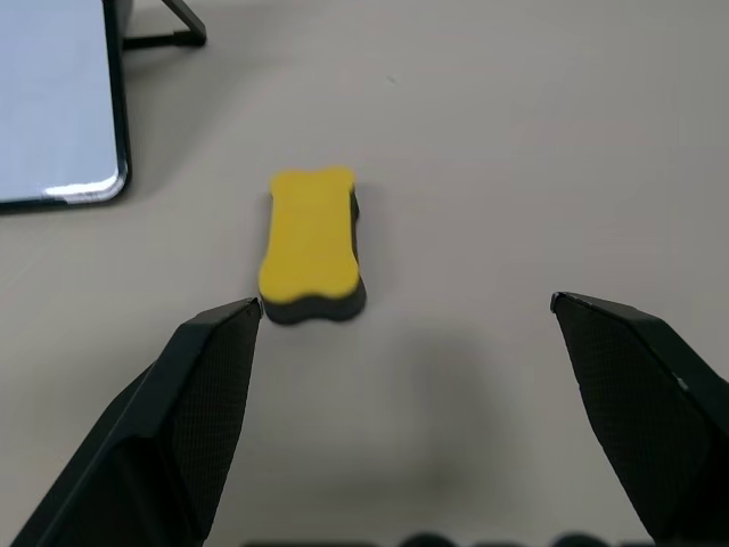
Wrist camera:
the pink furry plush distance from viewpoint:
Not in frame
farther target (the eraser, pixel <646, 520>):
The eraser
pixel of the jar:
Not in frame
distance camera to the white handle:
Not in view
